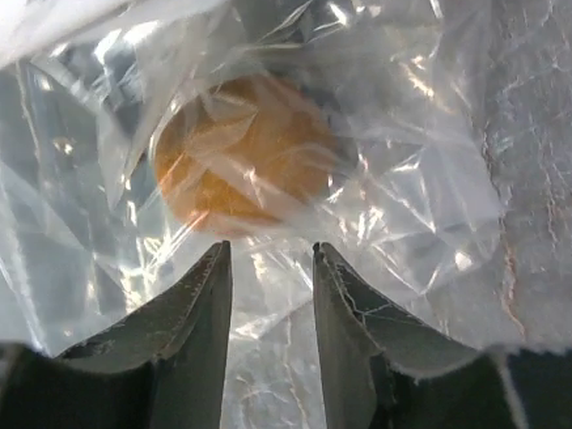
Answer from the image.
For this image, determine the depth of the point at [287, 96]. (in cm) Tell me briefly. Looking through the camera, the point at [287, 96] is about 18.7 cm away.
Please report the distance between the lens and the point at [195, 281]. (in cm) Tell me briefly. The camera sees the point at [195, 281] at a depth of 11.1 cm.
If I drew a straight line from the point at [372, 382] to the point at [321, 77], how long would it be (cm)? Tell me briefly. The distance from the point at [372, 382] to the point at [321, 77] is 15.4 cm.
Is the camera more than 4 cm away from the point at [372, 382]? Yes
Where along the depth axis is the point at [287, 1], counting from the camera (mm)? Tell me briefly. Seen from the camera, the point at [287, 1] lies at a depth of 196 mm.
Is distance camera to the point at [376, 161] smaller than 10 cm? No
